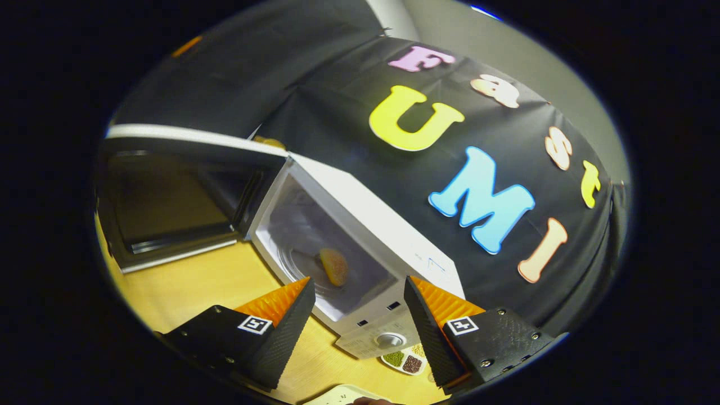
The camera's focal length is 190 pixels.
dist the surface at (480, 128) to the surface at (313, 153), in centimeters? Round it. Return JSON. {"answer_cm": 70}
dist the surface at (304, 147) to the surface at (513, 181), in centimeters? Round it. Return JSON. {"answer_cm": 88}
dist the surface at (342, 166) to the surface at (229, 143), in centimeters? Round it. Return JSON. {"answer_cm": 55}
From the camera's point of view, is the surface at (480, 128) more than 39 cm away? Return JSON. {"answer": true}
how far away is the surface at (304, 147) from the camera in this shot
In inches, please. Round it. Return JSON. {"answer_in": 29}
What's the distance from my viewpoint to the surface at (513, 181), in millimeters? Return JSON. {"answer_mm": 480}
